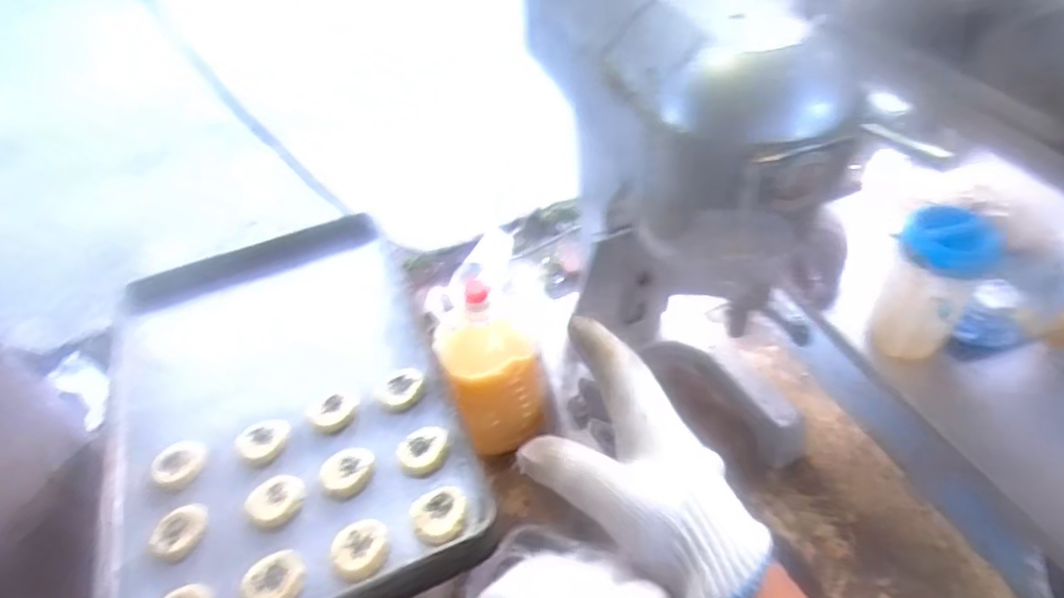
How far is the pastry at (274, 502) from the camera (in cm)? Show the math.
Edges: (249, 519), (304, 482)
Physical size ≈ 7.3 cm
Size in the image = √((304 − 249)² + (519 − 482)²) = 66 px
Focal length ≈ 640 px
Depth = focal length × physical size / size in the image = 640 × 7.3 / 66 = 70.8 cm
